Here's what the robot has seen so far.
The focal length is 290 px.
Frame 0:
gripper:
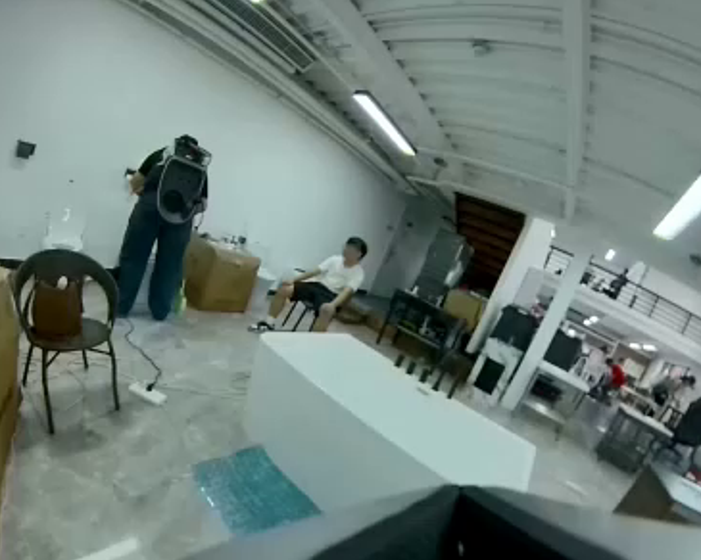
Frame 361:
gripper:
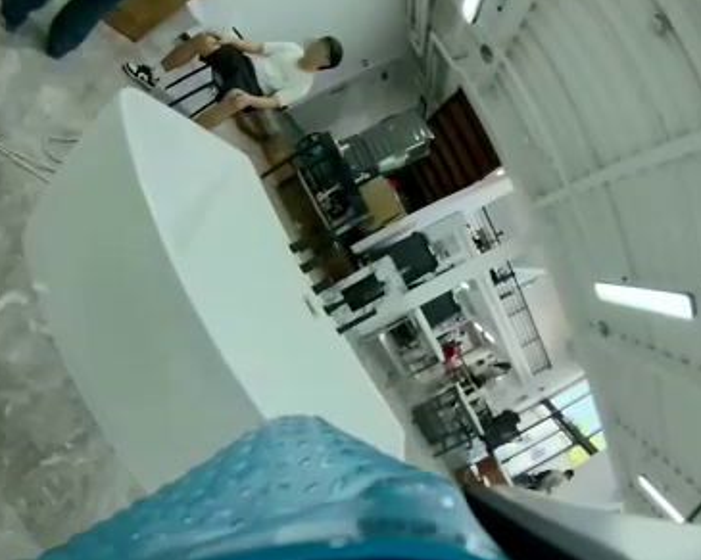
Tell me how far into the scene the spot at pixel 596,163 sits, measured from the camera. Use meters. 1.85
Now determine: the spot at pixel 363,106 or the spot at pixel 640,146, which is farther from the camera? spot at pixel 363,106
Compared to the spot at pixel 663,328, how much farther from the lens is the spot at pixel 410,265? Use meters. 1.90
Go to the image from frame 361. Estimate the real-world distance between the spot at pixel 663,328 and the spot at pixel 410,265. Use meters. 2.77
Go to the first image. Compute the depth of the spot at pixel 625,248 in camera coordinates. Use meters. 2.46
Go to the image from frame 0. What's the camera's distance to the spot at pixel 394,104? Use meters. 3.13
